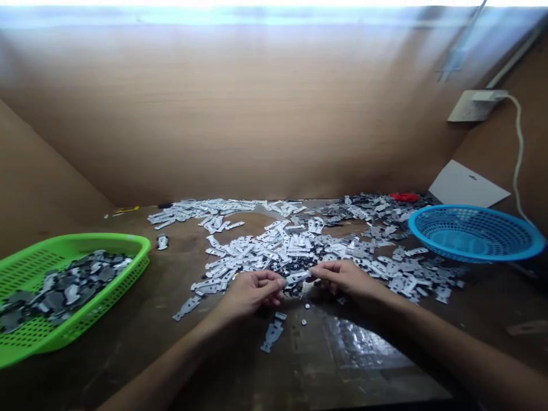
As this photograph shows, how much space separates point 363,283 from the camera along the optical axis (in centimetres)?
27.4

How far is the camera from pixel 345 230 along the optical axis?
515mm

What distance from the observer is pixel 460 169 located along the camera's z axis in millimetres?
507

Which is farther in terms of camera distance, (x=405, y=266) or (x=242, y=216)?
(x=242, y=216)

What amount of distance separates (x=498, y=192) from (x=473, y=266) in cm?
27.5

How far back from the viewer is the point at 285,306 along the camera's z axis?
350 millimetres

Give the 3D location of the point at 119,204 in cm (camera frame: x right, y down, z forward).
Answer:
(-56.2, -0.8, 72.5)

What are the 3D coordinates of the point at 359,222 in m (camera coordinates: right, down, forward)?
(0.273, 0.071, 0.543)

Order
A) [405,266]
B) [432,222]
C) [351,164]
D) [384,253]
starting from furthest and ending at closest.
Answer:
[351,164]
[432,222]
[384,253]
[405,266]

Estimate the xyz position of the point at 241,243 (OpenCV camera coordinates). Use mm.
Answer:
(-86, 137, 503)

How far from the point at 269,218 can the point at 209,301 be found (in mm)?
320

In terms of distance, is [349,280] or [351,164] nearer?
[349,280]

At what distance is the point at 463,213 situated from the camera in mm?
445

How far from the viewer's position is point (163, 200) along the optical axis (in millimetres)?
713

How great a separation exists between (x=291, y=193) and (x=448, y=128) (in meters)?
0.557

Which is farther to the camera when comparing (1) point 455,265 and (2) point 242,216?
(2) point 242,216

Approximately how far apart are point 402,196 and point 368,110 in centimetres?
39.6

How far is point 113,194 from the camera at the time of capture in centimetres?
69.4

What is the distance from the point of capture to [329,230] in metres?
0.522

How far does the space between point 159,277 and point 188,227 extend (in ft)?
0.656

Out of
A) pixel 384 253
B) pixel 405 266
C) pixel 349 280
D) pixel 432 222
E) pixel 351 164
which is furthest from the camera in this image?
pixel 351 164

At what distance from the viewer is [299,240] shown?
49.2 cm

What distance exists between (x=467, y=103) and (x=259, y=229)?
27.86 inches
